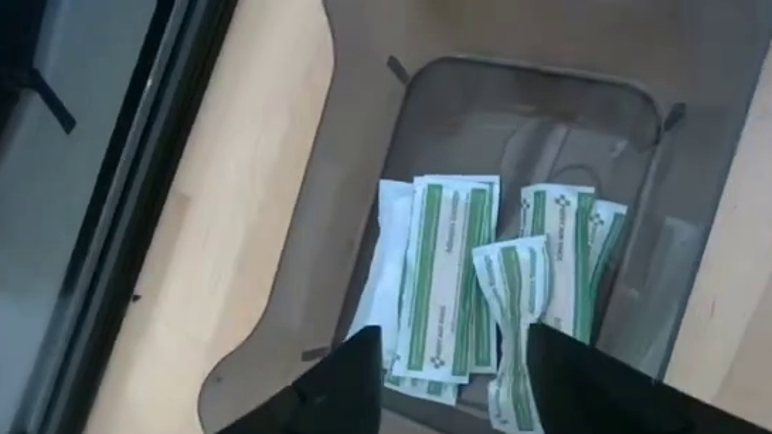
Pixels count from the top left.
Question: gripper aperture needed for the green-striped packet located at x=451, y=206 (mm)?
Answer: I'd estimate 30 millimeters.

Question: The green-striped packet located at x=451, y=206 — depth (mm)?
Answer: 206 millimeters from the camera.

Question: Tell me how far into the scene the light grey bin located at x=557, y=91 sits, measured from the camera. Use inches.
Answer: About 8.1 inches.

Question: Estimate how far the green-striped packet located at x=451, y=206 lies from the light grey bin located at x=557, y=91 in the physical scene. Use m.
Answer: It comes to 0.070 meters.

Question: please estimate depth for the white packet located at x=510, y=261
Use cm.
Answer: About 19.6 centimeters.

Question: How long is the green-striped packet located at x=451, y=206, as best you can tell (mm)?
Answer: around 89 millimeters

